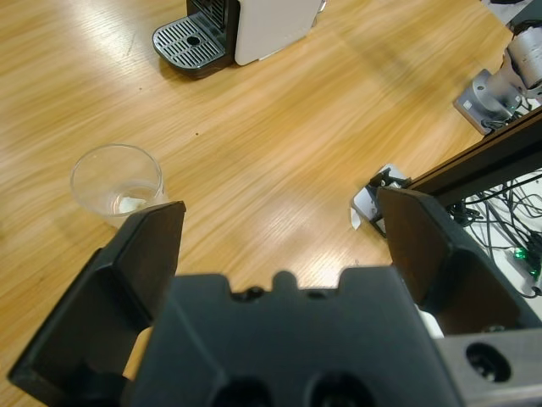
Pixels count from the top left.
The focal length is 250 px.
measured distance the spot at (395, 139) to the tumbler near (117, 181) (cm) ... 43.4
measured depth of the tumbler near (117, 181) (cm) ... 29.6
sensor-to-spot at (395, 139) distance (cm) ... 44.4
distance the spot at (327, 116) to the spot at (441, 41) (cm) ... 41.6
